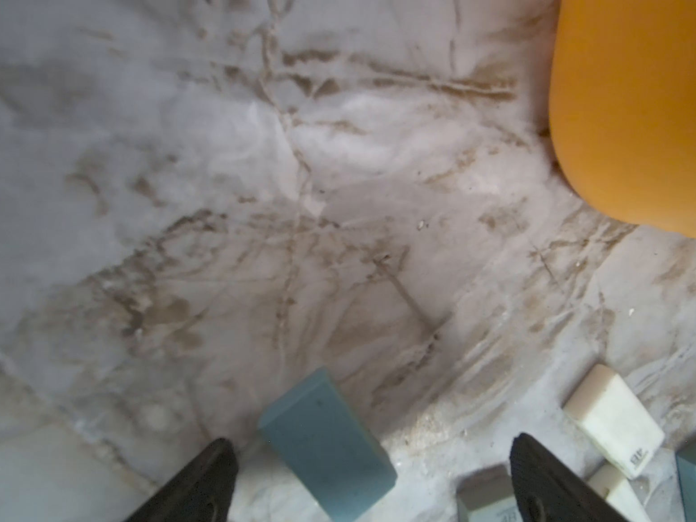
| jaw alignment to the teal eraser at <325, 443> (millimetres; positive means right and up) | (-15, +4) |
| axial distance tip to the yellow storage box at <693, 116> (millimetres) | 11 |
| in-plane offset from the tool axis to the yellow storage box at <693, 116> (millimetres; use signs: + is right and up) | (+69, +88) |
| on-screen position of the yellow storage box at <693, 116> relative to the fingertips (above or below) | above |
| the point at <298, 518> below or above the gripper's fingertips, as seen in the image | below |
